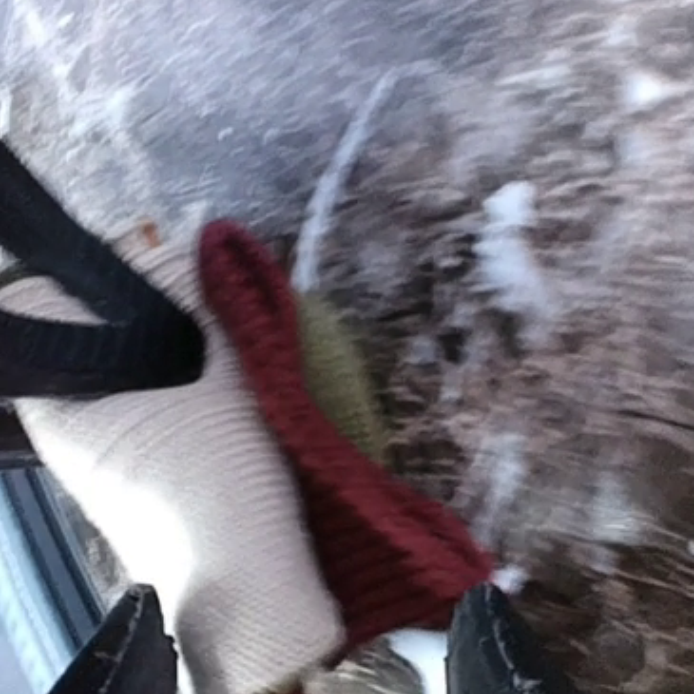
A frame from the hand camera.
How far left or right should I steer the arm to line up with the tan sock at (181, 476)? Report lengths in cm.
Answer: left: 2.0
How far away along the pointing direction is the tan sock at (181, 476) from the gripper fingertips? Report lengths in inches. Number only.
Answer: 0.8
